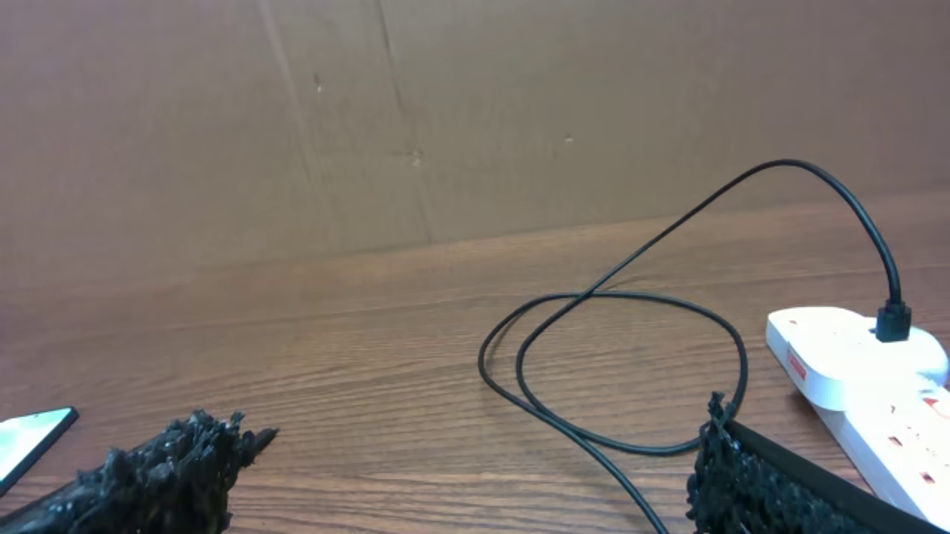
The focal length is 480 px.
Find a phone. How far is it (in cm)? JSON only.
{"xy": [31, 432], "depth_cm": 42.6}
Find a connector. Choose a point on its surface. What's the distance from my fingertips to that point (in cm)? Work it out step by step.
Where the fingertips would meet: at (469, 441), depth: about 9.5 cm
Connector: at (892, 331), depth: about 26.3 cm
Ahead = object depth - fingertip depth = 26.3 - 9.5 = 16.8 cm
Right of the fingertips: about 23.3 cm
Down from the fingertips: about 0.2 cm
Distance = sqrt(ahead^2 + right^2 + down^2) = sqrt(16.8^2 + 23.3^2 + 0.2^2) = 28.7 cm
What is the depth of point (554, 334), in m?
0.427
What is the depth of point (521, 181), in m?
0.608
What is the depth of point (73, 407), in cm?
46.9
